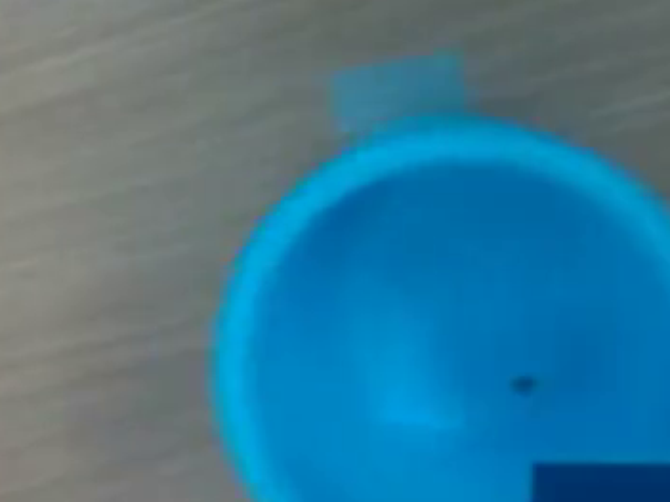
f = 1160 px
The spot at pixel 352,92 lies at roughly 286 millimetres from the camera.
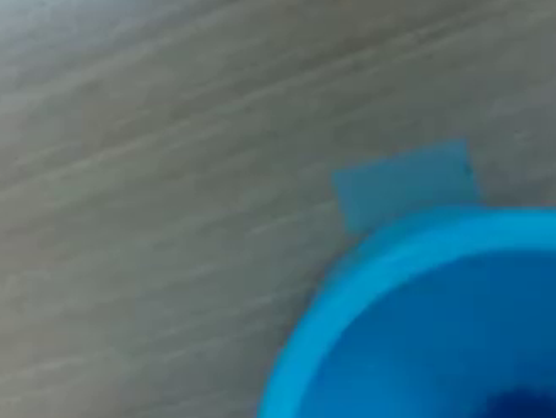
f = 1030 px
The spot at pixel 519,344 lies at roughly 256 millimetres from the camera.
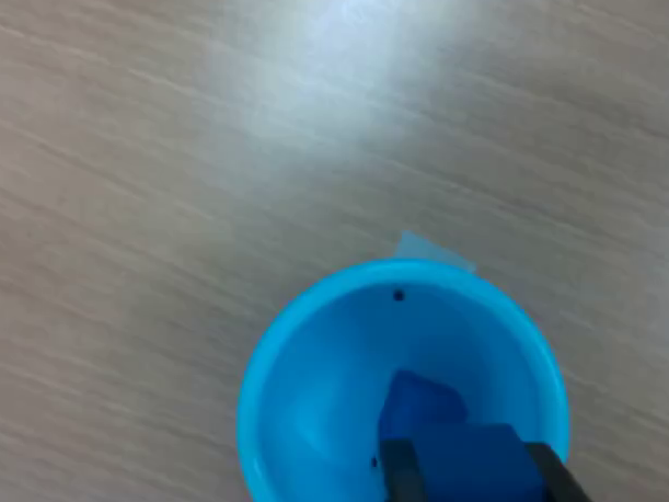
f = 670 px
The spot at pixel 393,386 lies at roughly 271 millimetres from the camera.
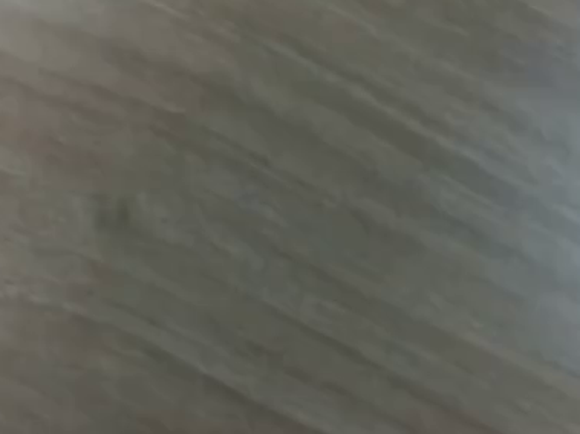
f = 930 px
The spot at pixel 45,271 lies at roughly 157 millimetres from the camera.
